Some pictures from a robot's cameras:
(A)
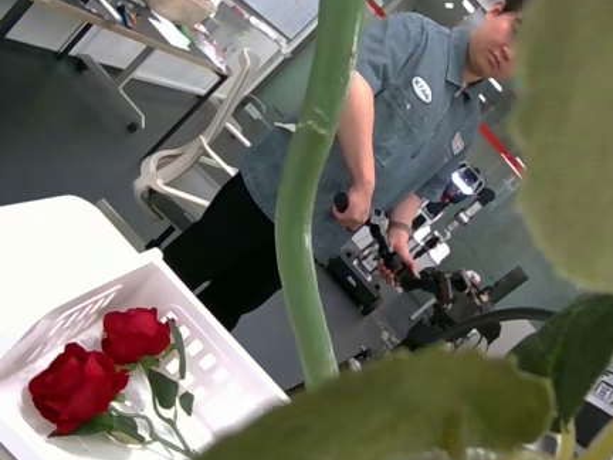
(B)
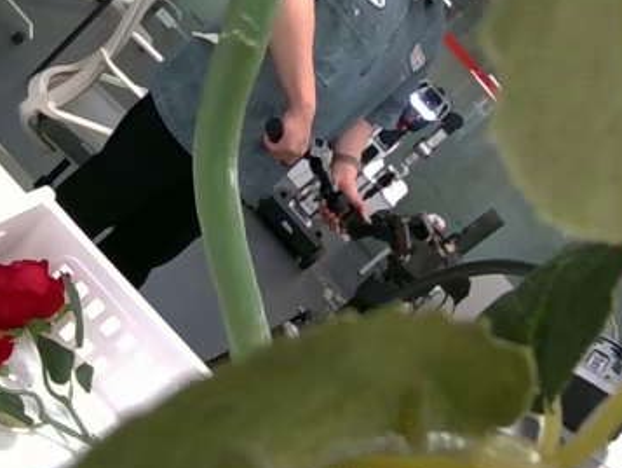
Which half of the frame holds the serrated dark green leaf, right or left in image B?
Left
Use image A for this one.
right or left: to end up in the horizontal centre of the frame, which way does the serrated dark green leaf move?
Right
